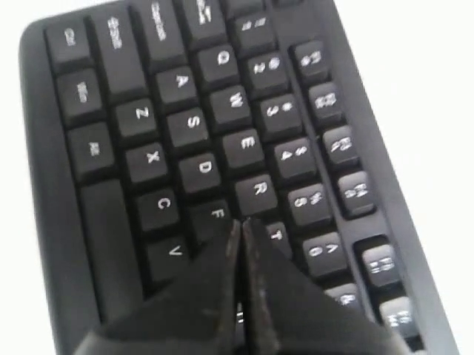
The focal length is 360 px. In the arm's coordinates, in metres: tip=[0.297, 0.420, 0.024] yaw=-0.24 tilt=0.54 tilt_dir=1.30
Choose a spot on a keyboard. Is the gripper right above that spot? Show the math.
Keyboard: pixel (181, 116)
Where the gripper would land: (238, 259)
Error right in the picture ≈ -0.024 m
Error up in the picture ≈ 0.056 m
Picture right, in the arm's axes = (cos(yaw), sin(yaw)) = (cos(-0.24), sin(-0.24)) = (0.971, -0.238)
Picture up, in the arm's axes = (-sin(yaw), cos(yaw)) = (0.238, 0.971)
Move = error right × picture right + error up × picture up = -0.024 × (0.971, -0.238) + 0.056 × (0.238, 0.971) = (-0.010, 0.060) m
Target = tip + move = (0.297, 0.420) + (-0.010, 0.060) = (0.287, 0.480) m
Distance to move = √((-0.010)² + 0.060²) = 0.061 m
Lined up (within 0.02 m)? 0.061 ≥ 0.02, so no
